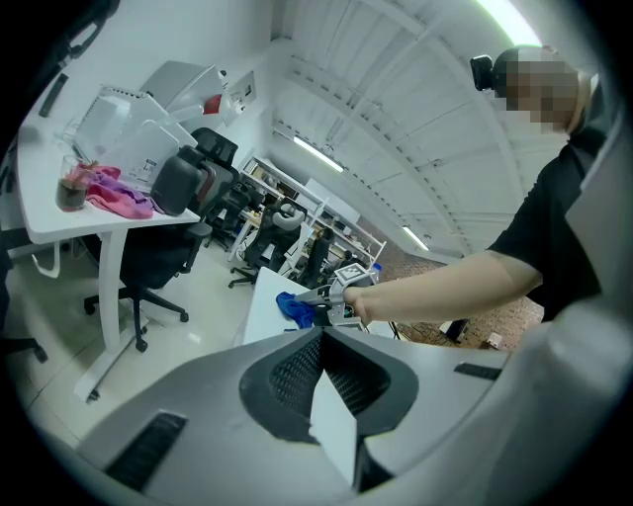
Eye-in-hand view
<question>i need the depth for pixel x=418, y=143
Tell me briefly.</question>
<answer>Pixel x=418, y=143 has a depth from the camera of 5.3 ft.</answer>
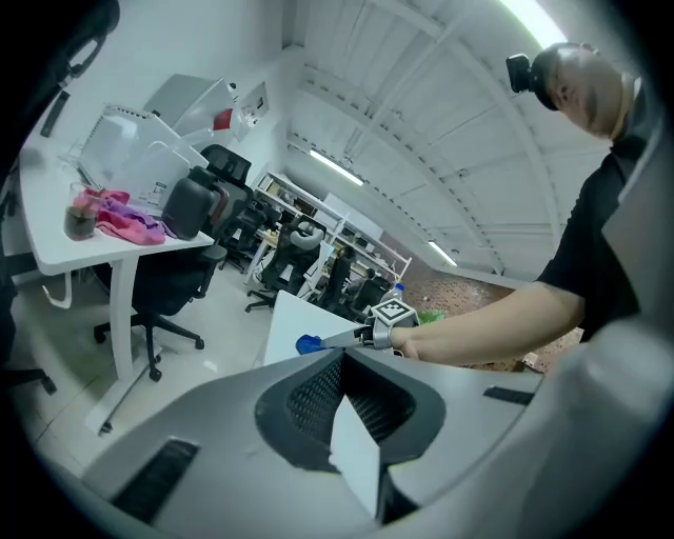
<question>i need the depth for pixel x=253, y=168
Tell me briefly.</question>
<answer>Pixel x=253, y=168 has a depth from the camera of 7.7 ft.</answer>
